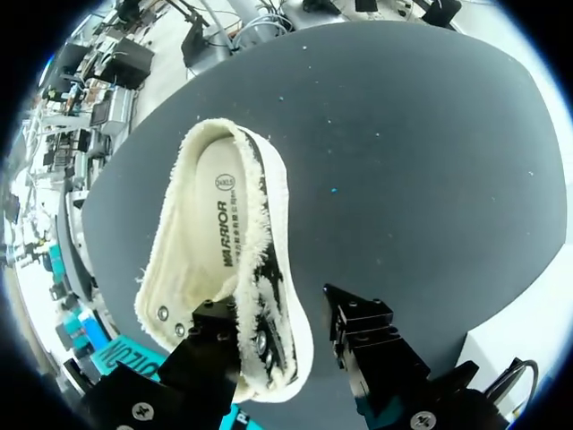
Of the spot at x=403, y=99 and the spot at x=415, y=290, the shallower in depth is the spot at x=403, y=99.
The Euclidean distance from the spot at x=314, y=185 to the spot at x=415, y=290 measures 5.0in.
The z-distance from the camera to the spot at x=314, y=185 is 5.5in.
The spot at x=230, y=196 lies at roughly 4.8in from the camera.
